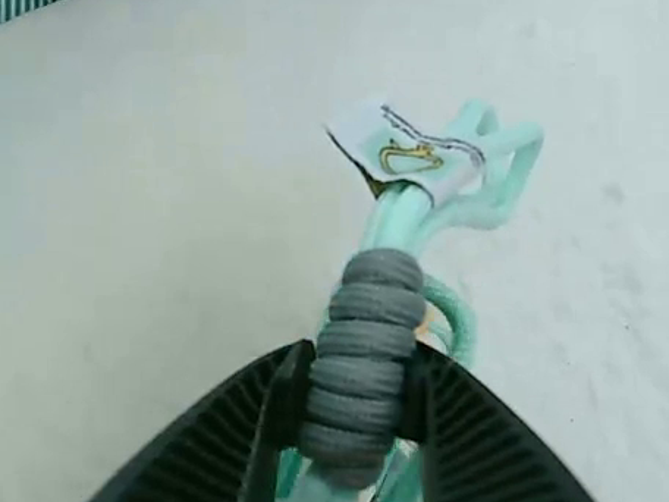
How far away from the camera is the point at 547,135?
33.9 cm

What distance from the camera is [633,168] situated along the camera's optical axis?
12.63 inches

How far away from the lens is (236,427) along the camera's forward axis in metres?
0.107

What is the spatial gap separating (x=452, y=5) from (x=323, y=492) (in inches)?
12.46

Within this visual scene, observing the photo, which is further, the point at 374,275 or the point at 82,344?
the point at 82,344

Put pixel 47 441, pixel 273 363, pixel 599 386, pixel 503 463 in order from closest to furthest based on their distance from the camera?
1. pixel 503 463
2. pixel 273 363
3. pixel 599 386
4. pixel 47 441

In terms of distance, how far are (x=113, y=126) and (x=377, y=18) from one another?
18.4 centimetres

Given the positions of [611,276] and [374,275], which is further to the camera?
[611,276]

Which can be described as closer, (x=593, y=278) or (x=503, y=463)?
(x=503, y=463)

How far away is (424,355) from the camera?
5.19 inches

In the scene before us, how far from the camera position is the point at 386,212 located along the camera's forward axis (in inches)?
5.99

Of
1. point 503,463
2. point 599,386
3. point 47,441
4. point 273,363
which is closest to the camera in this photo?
point 503,463

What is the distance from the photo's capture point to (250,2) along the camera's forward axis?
16.71 inches

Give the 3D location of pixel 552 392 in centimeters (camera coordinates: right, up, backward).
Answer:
(10.4, -6.8, -31.0)

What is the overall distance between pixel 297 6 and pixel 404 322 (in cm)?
32.4

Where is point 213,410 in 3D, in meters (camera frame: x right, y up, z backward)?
(-0.020, -0.026, -0.111)

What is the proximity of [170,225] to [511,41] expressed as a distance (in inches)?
8.81

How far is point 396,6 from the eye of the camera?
0.387 meters

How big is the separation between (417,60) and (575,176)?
0.369 feet

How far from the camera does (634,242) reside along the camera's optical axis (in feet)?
1.027

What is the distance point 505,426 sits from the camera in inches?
4.16

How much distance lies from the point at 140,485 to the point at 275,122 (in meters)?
0.325

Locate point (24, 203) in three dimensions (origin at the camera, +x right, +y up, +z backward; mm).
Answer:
(-204, 31, -454)
